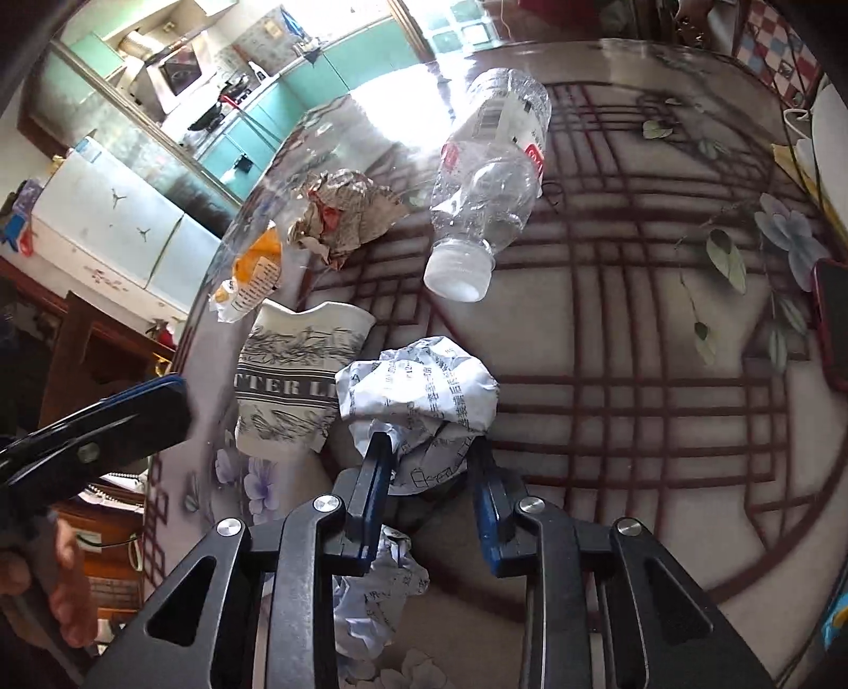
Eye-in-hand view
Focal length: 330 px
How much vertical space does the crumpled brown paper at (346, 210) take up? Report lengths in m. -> 0.057 metres
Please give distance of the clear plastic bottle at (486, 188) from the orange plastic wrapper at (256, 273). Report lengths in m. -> 0.197 metres
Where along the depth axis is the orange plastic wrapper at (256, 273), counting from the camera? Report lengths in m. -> 0.241 metres
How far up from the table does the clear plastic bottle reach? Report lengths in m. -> 0.061 metres
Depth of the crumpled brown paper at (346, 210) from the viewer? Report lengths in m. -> 0.191 metres
